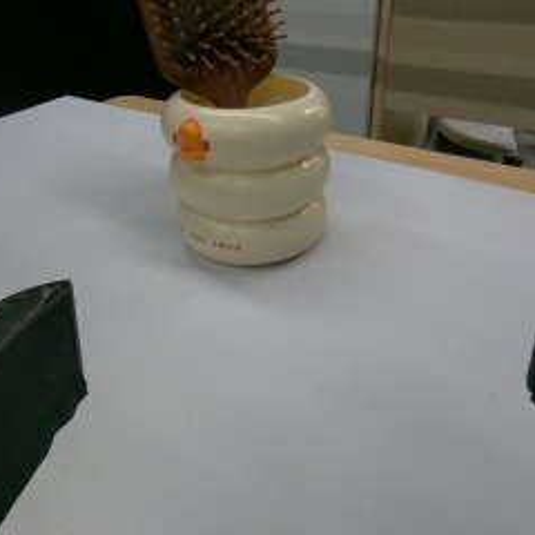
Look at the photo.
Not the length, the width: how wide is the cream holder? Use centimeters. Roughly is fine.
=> 10 cm.
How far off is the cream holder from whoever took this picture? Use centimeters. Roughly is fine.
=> 26 cm.
